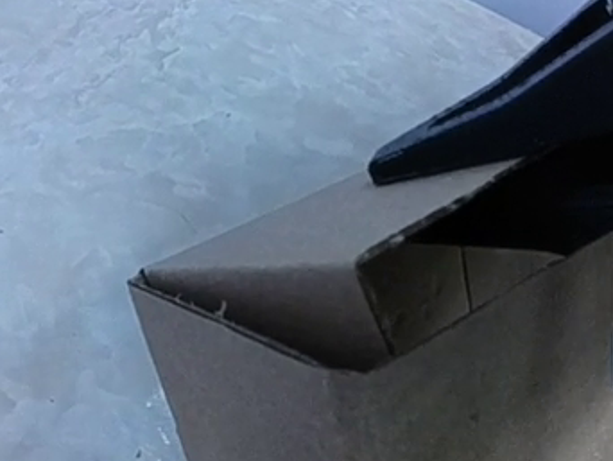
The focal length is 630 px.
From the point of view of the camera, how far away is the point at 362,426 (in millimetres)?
75

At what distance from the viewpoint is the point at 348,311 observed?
0.08 metres

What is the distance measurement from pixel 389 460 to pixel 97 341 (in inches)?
5.72

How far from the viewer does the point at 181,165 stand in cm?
27.2

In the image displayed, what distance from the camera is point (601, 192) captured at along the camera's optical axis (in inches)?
3.96

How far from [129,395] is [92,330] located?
0.090ft

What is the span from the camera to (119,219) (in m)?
0.24

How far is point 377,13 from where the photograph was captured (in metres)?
0.45

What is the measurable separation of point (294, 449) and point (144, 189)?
188mm

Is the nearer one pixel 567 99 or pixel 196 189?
pixel 567 99

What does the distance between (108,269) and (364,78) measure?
0.21 meters

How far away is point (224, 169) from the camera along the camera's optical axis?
0.28m

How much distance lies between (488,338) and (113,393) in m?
0.14

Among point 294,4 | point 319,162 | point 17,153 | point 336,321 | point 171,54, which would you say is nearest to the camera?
point 336,321

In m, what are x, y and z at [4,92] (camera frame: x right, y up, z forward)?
(-0.147, 0.066, 0.279)

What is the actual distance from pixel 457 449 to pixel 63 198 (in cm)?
20.0

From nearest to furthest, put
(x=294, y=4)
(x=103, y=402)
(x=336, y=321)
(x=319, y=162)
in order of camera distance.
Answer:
(x=336, y=321)
(x=103, y=402)
(x=319, y=162)
(x=294, y=4)

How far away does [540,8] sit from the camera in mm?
564

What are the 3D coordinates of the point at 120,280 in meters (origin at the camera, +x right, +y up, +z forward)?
(-0.066, -0.018, 0.219)

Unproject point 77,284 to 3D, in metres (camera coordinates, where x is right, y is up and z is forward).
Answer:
(-0.080, -0.019, 0.213)

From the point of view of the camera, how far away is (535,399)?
99 millimetres

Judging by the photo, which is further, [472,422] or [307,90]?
[307,90]

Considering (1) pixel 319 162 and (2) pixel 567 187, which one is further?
(1) pixel 319 162
